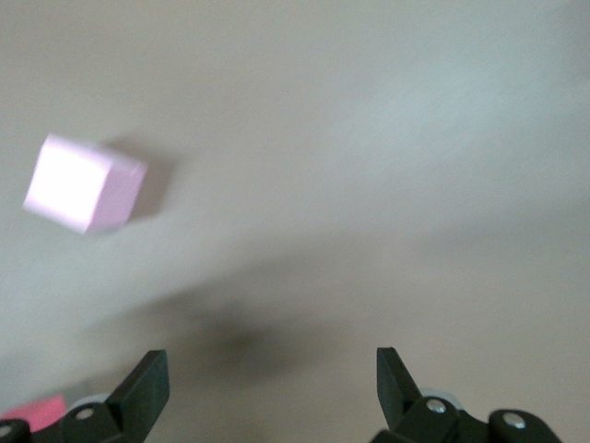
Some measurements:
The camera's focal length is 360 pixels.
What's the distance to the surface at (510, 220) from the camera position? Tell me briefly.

31.6 centimeters, roughly.

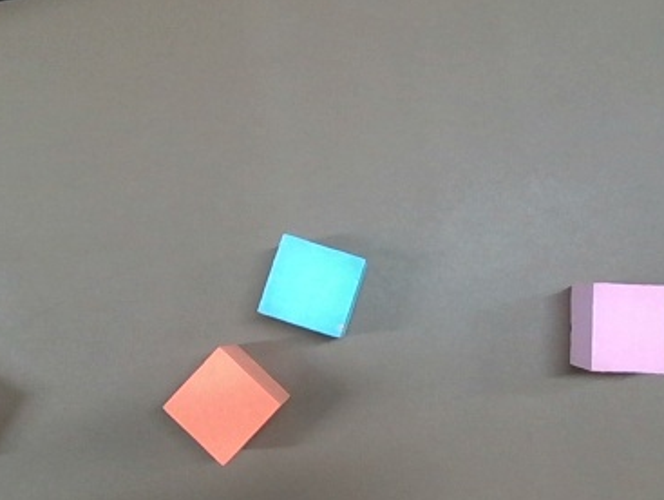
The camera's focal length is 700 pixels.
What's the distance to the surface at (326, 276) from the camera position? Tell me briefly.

49.1 centimeters, roughly.

